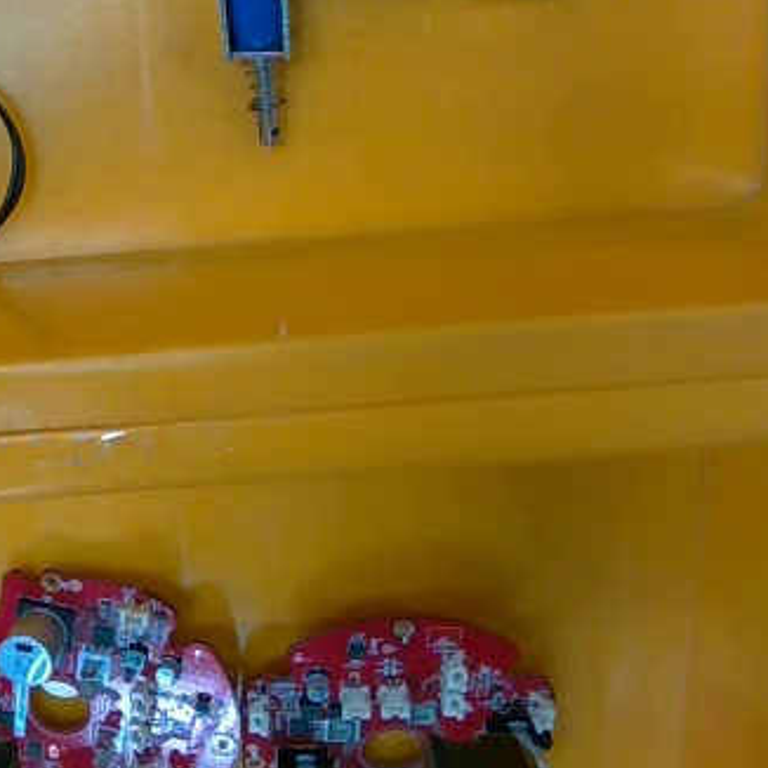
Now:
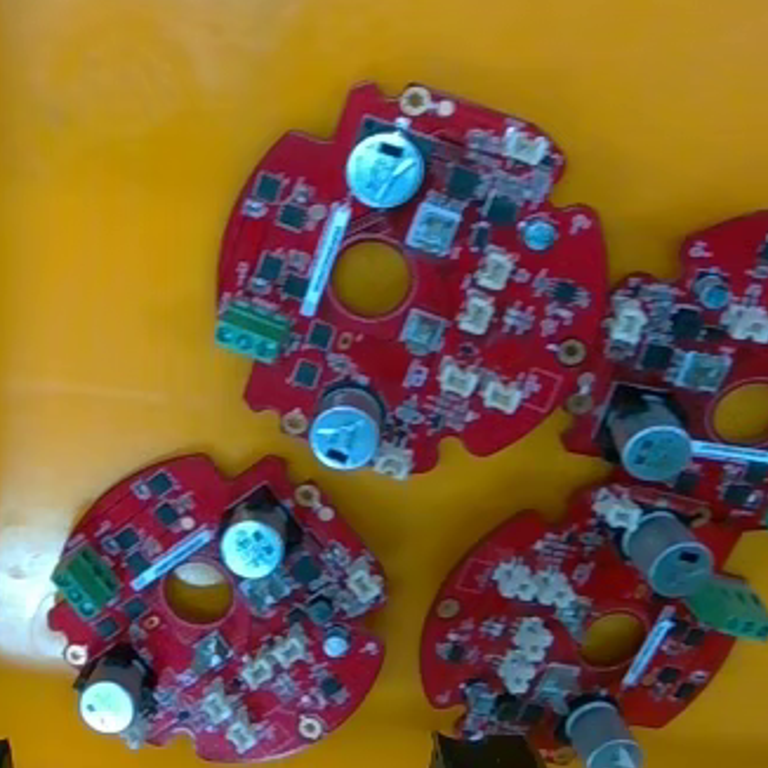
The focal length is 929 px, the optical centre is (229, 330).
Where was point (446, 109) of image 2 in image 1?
[76, 586]
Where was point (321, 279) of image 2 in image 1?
[22, 709]
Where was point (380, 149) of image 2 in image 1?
[16, 647]
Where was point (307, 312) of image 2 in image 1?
[19, 734]
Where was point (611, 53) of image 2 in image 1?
[198, 516]
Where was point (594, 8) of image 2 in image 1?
[174, 489]
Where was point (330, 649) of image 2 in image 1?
out of view
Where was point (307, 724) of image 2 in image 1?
out of view
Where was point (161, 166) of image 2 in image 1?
out of view
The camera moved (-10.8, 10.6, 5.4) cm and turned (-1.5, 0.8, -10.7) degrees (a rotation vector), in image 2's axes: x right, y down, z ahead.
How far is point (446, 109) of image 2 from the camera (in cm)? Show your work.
In image 1: (76, 586)
Lens distortion: small
Without the rotation = (76, 586) rotated by (1.5, -0.8, 10.7) degrees = (21, 527)
Parallax in x = 21 - 446 = -425 px
Pixels from centre = 21 - 229 = -208 px
Depth = (focal length * move right - pixels from centre * move ahead) / parallax = (929 * (-10.8) - (-208) * 5.4) / (-425) = (-10033.2 - (-1123.2)) / (-425) = -8910 / (-425) = 21.0 cm
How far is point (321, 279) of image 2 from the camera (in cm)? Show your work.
In image 1: (22, 709)
Lens distortion: small
Without the rotation = (22, 709) rotated by (1.5, -0.8, 10.7) degrees = (-54, 637)
Parallax in x = -54 - 321 = -375 px
Pixels from centre = -54 - 229 = -283 px
Depth = (focal length * move right - pixels from centre * move ahead) / parallax = (929 * (-10.8) - (-283) * 5.4) / (-375) = (-10033.2 - (-1528.2)) / (-375) = -8505 / (-375) = 22.7 cm
